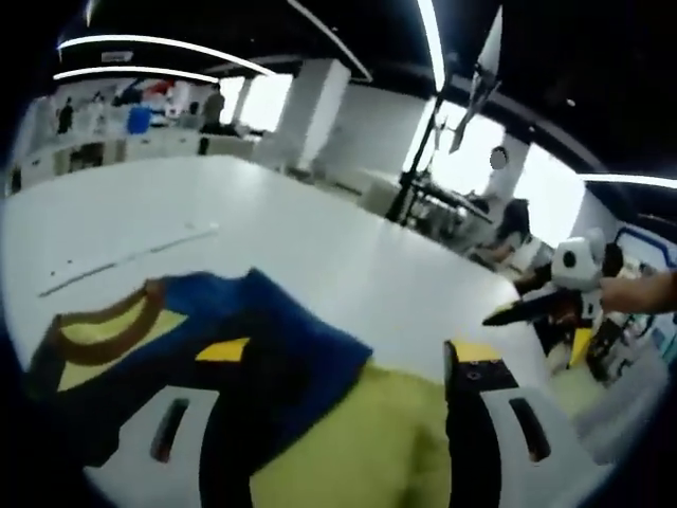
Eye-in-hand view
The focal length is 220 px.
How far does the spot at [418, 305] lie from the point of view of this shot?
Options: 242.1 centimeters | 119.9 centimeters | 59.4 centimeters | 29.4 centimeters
29.4 centimeters
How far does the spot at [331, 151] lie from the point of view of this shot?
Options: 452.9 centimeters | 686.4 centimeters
452.9 centimeters
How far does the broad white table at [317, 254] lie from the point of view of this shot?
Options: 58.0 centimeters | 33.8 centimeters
33.8 centimeters
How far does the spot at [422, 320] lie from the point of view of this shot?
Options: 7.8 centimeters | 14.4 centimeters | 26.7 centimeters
26.7 centimeters
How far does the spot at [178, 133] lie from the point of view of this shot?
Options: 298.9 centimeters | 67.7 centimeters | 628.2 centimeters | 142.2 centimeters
142.2 centimeters
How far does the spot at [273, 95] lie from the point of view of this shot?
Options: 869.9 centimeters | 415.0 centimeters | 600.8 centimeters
415.0 centimeters
